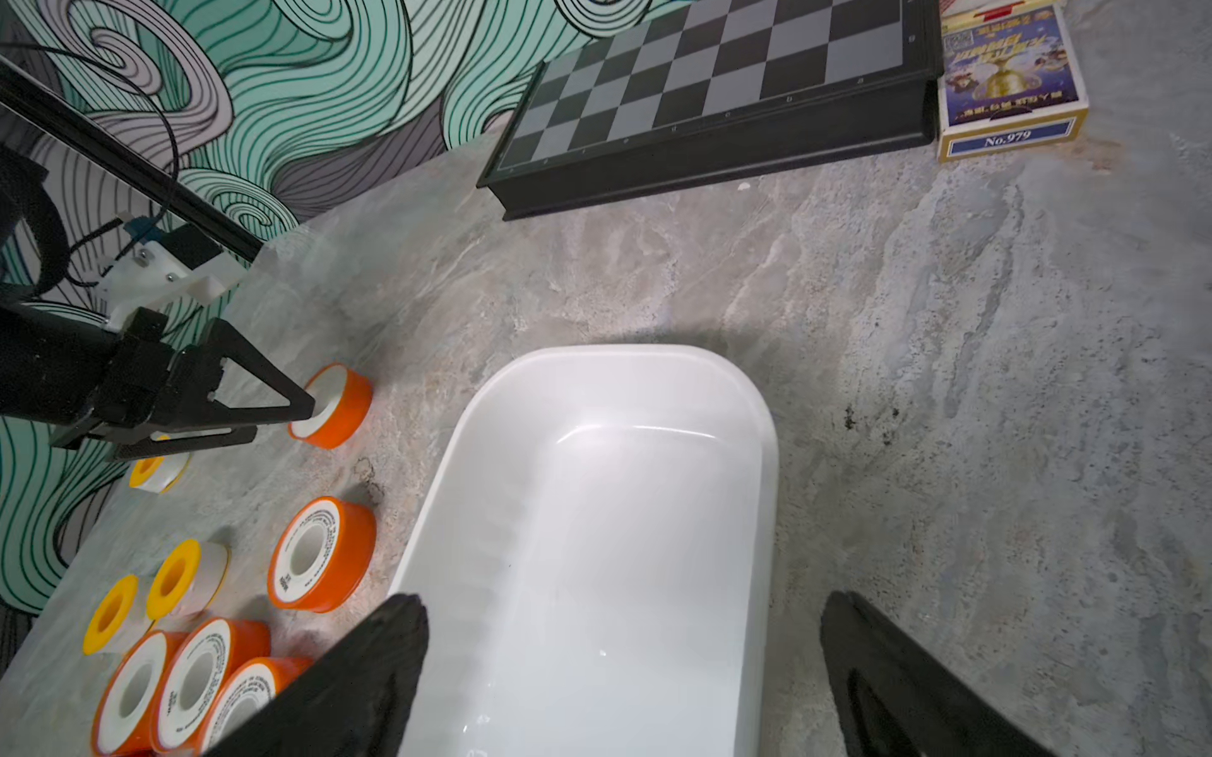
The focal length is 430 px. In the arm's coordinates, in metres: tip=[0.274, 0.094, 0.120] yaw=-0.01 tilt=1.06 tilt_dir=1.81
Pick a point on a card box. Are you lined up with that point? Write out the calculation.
Card box: at (1010, 79)
Going straight down, the gripper lands at: (729, 633)
Offset right in the image ≈ 0.192 m
Offset up in the image ≈ 0.249 m
Image right, in the arm's axes = (cos(yaw), sin(yaw)) = (cos(-0.01), sin(-0.01)) = (1.000, -0.010)
Image up, in the arm's axes = (-sin(yaw), cos(yaw)) = (0.010, 1.000)
Move = offset right * image right + offset up * image up = 0.192 * (1.000, -0.010) + 0.249 * (0.010, 1.000) = (0.194, 0.247) m
Goal = tip + move = (0.274, 0.094) + (0.194, 0.247) = (0.468, 0.341) m
Distance to move = sqrt(0.194^2 + 0.247^2) = 0.314 m
Lined up (within 0.02 m)? 0.314 >= 0.02, so no
